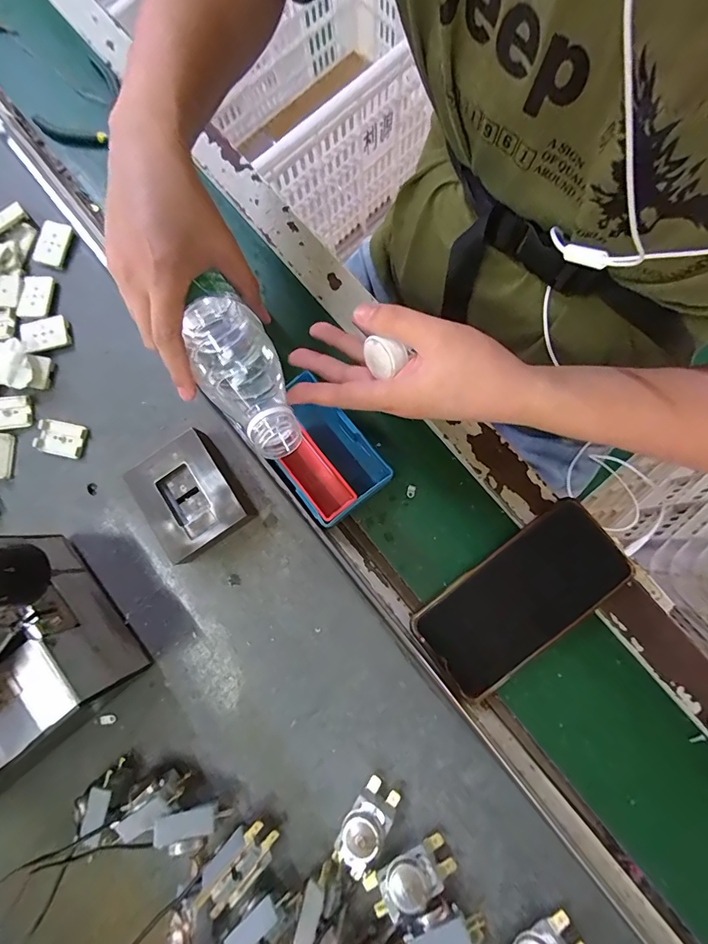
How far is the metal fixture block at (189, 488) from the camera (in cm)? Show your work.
Opposite edges: (157, 451), (218, 540)
True size parallel to the image plane: about 8.3 cm
Size in pixels = sqrt((218 - 157)^2 + (540 - 451)^2) = 108 px
Focal length: about 430 px
Distance = focal length * true size / size in pixels = 430 * 8.3 / 108 = 33.0 cm
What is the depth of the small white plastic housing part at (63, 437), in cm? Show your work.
Opposite edges: (34, 436), (85, 448)
True size parallel to the image plane: about 4.2 cm
Size in pixels = sqrt((85 - 34)^2 + (448 - 436)^2) = 52 px
Distance = focal length * true size / size in pixels = 430 * 4.2 / 52 = 34.7 cm
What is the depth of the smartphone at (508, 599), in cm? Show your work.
Opposite edges: (440, 665), (607, 532)
True size parallel to the image plane: about 16.5 cm
Size in pixels = sqrt((607 - 440)^2 + (665 - 532)^2) = 213 px
Distance = focal length * true size / size in pixels = 430 * 16.5 / 213 = 33.3 cm
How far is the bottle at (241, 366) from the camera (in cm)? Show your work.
Opposite edges: (197, 278), (286, 457)
True size parallel to the image plane: about 13.7 cm
Size in pixels = sqrt((286 - 197)^2 + (457 - 278)^2) = 200 px
Distance = focal length * true size / size in pixels = 430 * 13.7 / 200 = 29.5 cm
